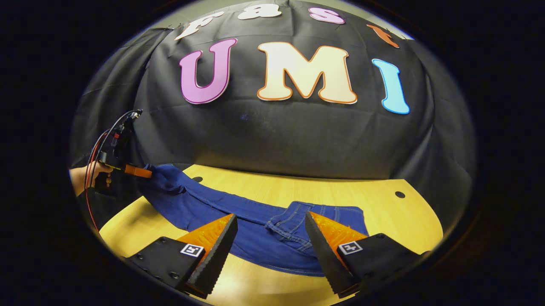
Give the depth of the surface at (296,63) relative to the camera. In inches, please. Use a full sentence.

Looking through the camera, the surface at (296,63) is about 15.0 in away.

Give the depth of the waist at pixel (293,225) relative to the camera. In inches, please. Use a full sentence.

Looking through the camera, the waist at pixel (293,225) is about 10.9 in away.

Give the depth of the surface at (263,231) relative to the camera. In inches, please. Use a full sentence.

Looking through the camera, the surface at (263,231) is about 11.1 in away.

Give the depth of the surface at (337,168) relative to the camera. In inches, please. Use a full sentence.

Looking through the camera, the surface at (337,168) is about 20.0 in away.

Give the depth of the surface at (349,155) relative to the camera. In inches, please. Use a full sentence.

Looking through the camera, the surface at (349,155) is about 18.7 in away.

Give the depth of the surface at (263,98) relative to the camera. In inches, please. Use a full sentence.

Looking through the camera, the surface at (263,98) is about 17.3 in away.

